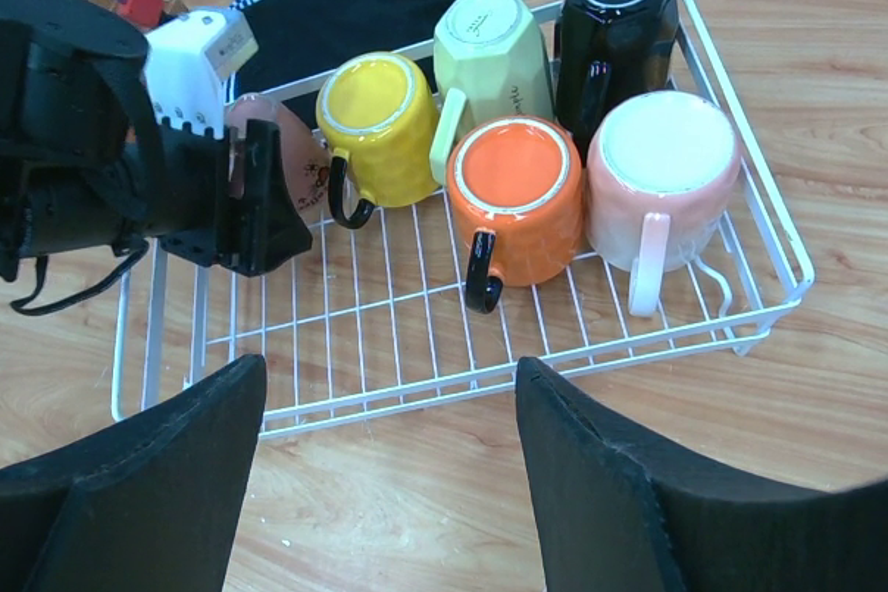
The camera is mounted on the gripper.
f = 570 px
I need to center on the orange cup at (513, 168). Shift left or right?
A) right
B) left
A

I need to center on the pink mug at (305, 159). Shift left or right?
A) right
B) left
B

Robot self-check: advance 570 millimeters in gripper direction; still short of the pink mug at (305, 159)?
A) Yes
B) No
B

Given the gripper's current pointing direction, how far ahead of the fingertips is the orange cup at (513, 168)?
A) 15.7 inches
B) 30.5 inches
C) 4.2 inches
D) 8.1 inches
D

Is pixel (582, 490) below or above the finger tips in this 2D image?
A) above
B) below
B

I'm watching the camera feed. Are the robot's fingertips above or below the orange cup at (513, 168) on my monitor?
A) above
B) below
B

